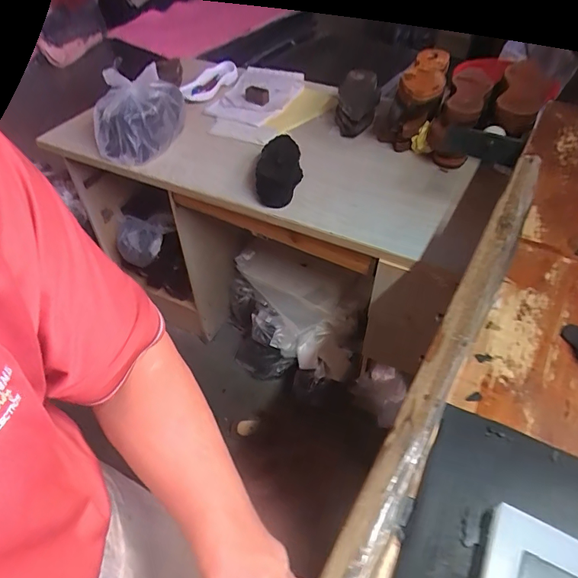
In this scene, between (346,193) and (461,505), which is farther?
(346,193)

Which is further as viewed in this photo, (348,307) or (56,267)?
(348,307)

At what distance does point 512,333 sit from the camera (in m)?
0.493

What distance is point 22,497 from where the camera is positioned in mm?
236

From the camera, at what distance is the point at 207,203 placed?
1067 mm

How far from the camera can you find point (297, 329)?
4.305ft

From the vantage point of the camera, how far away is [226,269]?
1.562 metres

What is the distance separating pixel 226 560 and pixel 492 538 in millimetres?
204

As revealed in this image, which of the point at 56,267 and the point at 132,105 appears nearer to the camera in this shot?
the point at 56,267

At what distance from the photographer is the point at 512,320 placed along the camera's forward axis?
0.506 meters

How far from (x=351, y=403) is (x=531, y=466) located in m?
0.936

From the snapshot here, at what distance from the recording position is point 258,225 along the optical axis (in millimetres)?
1055

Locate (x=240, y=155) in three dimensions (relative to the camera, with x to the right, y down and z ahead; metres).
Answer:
(-0.125, -0.345, 1.126)

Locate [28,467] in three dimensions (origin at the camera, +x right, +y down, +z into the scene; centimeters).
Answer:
(-14.3, 9.8, 24.0)

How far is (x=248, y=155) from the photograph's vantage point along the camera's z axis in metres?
1.114

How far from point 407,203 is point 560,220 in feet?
1.628

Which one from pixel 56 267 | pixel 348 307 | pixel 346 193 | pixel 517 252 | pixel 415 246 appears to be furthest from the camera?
pixel 348 307

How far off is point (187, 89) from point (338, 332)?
880 millimetres

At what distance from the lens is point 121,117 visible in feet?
3.492

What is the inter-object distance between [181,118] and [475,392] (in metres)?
1.055

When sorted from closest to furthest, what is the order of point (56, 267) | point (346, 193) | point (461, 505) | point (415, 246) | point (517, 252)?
point (56, 267) < point (461, 505) < point (517, 252) < point (415, 246) < point (346, 193)

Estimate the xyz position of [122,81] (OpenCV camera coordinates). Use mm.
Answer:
(-422, -527, 1109)

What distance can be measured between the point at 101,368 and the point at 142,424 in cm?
5.5
